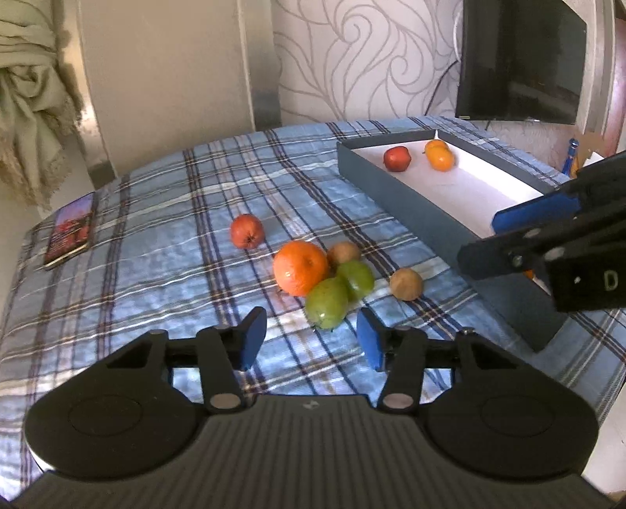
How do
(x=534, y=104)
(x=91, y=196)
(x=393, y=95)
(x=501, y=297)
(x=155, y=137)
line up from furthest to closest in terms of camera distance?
1. (x=534, y=104)
2. (x=393, y=95)
3. (x=155, y=137)
4. (x=91, y=196)
5. (x=501, y=297)

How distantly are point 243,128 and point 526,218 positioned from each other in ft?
1.633

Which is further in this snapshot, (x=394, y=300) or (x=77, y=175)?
(x=77, y=175)

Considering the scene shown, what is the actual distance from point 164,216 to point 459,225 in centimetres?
29.9

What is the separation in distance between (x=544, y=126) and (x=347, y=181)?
3.970ft

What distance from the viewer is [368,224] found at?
27.2 centimetres

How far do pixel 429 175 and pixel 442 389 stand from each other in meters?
0.272

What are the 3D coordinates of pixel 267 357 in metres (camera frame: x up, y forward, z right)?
(-0.070, 0.173, -0.028)

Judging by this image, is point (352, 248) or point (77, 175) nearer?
point (352, 248)

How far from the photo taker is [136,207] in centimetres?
32.5

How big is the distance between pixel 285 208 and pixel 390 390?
25.2cm

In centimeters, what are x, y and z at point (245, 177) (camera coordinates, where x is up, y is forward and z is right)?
(8.9, 36.6, -8.7)

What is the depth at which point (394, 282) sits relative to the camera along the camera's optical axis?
199 millimetres

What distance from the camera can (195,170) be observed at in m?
0.375

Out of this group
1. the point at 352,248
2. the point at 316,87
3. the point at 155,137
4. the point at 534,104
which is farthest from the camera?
the point at 534,104

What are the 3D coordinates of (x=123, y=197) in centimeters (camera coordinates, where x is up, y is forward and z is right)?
(6.8, 34.5, -26.5)

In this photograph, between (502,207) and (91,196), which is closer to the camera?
(502,207)

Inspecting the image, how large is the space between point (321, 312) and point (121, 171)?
1.636 ft

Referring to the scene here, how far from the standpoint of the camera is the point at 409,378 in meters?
0.069

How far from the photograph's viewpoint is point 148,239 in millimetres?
274

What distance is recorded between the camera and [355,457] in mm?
40

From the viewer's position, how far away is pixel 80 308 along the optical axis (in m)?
0.201

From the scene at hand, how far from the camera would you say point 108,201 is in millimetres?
343
